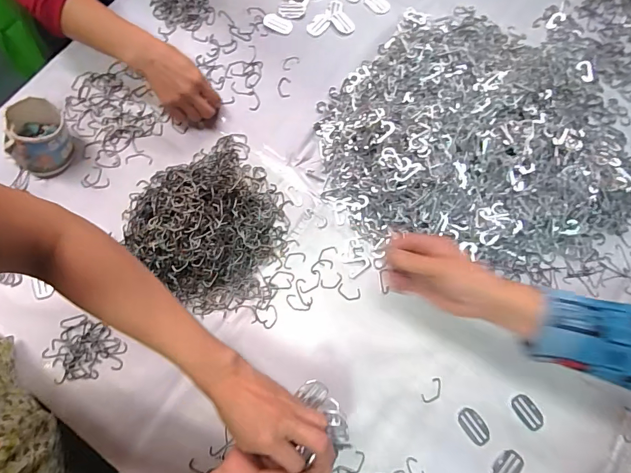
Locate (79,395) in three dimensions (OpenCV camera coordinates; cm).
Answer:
(-30.5, 20.5, 47.3)

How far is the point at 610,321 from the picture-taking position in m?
0.419

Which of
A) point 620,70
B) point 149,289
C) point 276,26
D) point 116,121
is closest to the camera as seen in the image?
point 149,289

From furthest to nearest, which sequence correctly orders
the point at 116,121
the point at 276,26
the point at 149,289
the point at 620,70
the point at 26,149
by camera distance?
the point at 620,70 > the point at 276,26 > the point at 116,121 > the point at 26,149 > the point at 149,289

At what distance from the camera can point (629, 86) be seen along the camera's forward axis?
0.765m

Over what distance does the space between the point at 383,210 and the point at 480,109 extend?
8.35 inches

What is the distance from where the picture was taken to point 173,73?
20.79 inches

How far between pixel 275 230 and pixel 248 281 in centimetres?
8.6

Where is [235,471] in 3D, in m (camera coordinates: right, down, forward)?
(-0.079, 0.229, 0.376)

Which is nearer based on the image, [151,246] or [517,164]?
[151,246]

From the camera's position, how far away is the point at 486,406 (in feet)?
1.818

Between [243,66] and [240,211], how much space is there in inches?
10.69

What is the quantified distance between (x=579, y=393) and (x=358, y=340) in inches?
11.90

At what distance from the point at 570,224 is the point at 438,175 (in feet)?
0.700

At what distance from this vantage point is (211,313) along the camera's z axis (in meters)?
0.527

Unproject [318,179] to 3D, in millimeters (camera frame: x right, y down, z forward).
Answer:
(0, -87, 618)

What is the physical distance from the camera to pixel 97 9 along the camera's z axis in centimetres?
49.9

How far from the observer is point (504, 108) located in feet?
2.085

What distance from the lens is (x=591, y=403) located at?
58.0 cm

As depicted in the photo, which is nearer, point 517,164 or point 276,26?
point 517,164

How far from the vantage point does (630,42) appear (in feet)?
2.612
